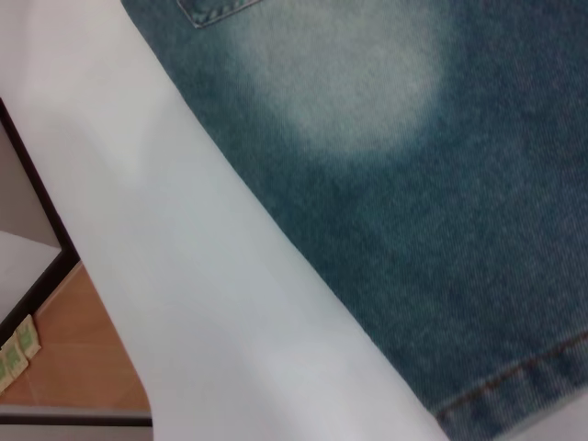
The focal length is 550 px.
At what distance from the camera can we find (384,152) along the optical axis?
0.853 ft

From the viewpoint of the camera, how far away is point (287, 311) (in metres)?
0.259

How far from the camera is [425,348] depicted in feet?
0.723

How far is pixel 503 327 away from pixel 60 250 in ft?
4.933

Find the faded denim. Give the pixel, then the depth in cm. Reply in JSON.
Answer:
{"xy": [413, 139], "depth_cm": 25.5}

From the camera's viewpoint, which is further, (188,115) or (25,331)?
(25,331)

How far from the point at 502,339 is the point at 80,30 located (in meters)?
0.375

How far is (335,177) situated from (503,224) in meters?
0.082

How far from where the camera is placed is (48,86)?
0.424 meters

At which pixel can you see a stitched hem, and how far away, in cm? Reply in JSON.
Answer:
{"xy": [514, 378], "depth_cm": 20.1}

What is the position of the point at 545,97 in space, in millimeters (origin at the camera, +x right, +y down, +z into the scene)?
(100, -51, 229)

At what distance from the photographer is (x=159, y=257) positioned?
311 millimetres

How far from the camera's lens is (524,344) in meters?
0.204

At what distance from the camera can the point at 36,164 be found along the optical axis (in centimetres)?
40.1

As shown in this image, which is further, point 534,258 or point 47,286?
point 47,286

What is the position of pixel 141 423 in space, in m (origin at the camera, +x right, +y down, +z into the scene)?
(-0.192, 0.243, 0.678)

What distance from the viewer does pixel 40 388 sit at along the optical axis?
1460 mm

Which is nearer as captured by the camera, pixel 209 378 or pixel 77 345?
pixel 209 378

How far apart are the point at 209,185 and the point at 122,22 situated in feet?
0.555
